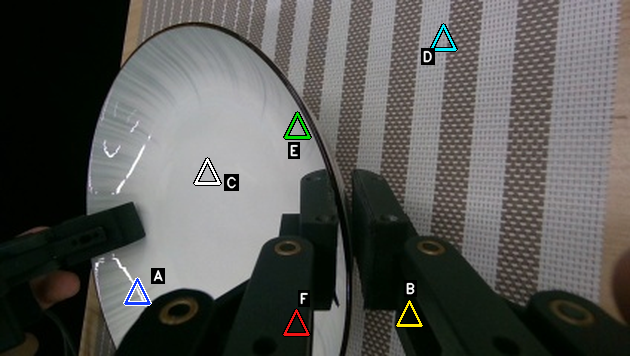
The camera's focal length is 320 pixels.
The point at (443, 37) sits 12.5 centimeters from the camera.
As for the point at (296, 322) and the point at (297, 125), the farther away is the point at (297, 125).
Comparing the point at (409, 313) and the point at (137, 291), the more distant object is the point at (137, 291).
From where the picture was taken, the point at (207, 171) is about 17.8 centimeters away.
